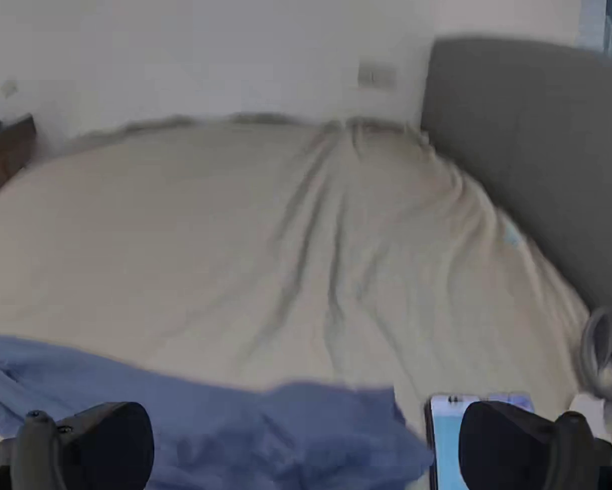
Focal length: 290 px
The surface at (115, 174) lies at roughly 77.1 centimeters from the camera.
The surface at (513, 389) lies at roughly 28.8 centimeters from the camera.
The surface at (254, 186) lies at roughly 69.2 centimeters from the camera.
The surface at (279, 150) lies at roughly 92.1 centimeters from the camera.
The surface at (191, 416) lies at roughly 25.6 centimeters from the camera.
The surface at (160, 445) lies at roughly 22.1 centimeters from the camera.
